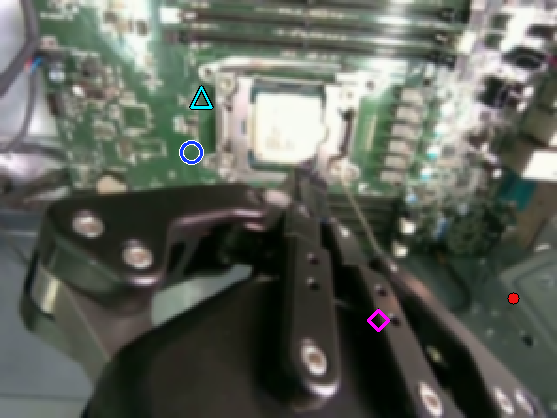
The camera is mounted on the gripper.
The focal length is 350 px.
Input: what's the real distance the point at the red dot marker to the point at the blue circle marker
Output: Roughly 211 millimetres in a straight line.
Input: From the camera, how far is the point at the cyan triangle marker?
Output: I'd say 204 millimetres.
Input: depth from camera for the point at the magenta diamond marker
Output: I'd estimate 81 millimetres.
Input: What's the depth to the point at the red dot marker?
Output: I'd say 194 millimetres.
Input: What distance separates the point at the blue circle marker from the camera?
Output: Estimated at 223 millimetres.
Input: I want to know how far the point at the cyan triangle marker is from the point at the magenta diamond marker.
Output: It comes to 168 millimetres.
